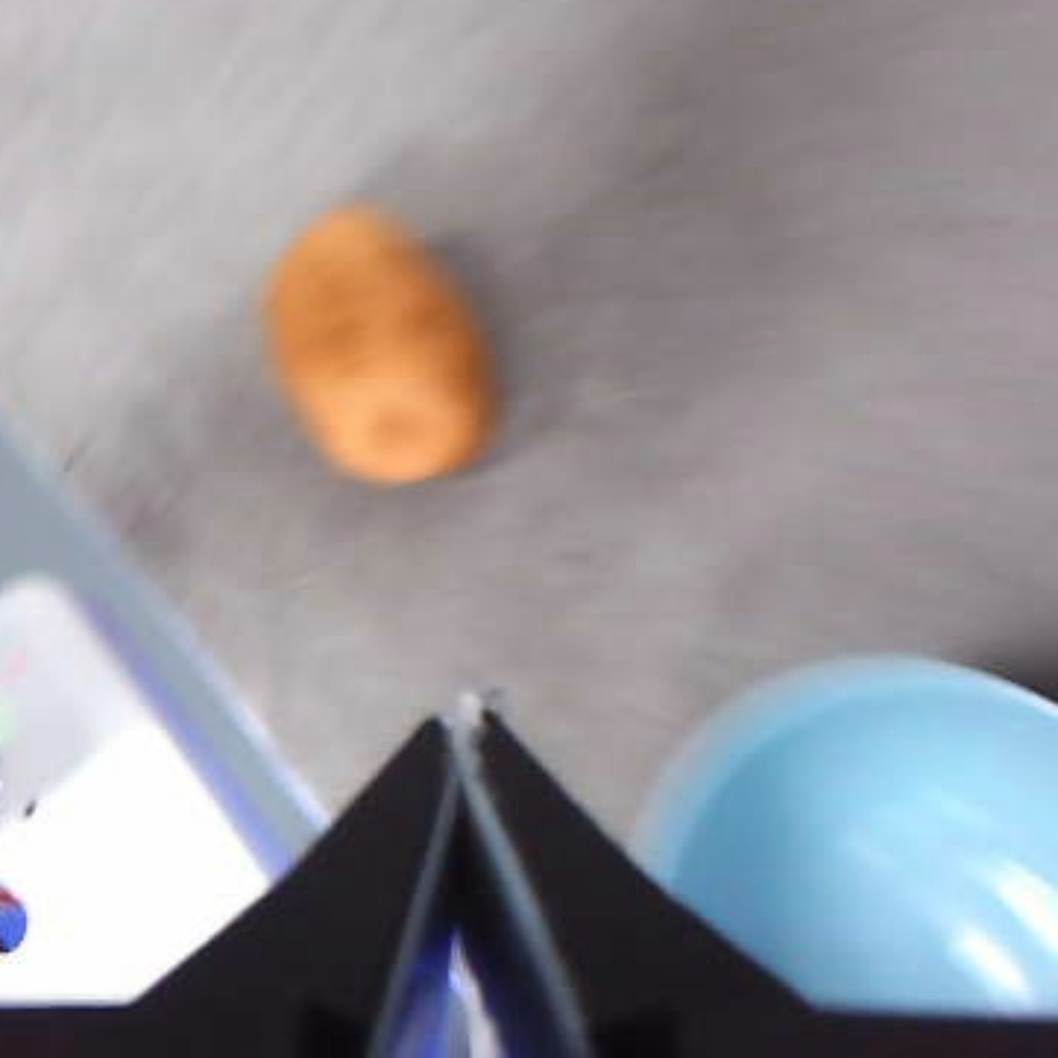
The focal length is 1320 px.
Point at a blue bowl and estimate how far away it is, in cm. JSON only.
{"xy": [912, 833], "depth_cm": 31.3}
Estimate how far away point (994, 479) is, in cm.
34.5
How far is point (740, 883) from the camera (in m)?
0.309
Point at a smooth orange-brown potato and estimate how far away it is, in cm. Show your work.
Location: (379, 350)
Edges: (292, 399), (465, 300)
Apparent size = sqrt((465 - 292)^2 + (399 - 300)^2) = 199 px
True size: about 6.1 cm
Depth = focal length * true size / apparent size = 1320 * 6.1 / 199 = 40.5 cm
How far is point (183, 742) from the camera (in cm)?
44.5
